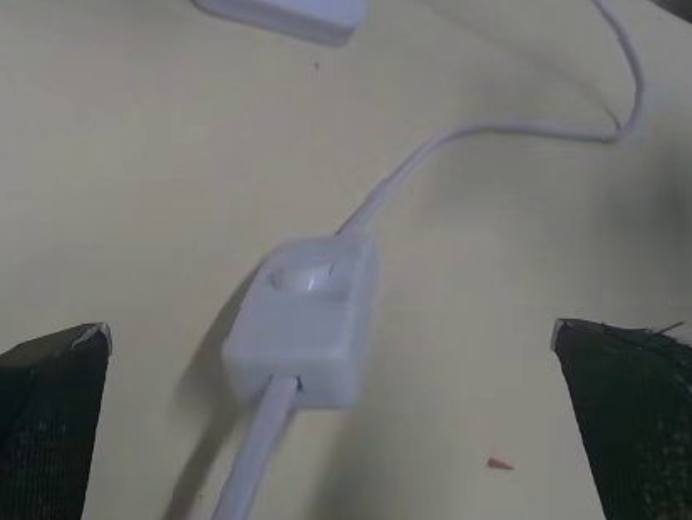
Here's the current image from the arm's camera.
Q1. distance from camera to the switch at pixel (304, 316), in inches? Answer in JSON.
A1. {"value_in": 5.2}

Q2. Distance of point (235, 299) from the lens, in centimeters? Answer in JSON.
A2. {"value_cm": 16.8}

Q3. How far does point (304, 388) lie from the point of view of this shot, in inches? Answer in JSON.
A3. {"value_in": 5.0}

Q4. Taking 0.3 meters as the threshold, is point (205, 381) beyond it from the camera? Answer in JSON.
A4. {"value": false}

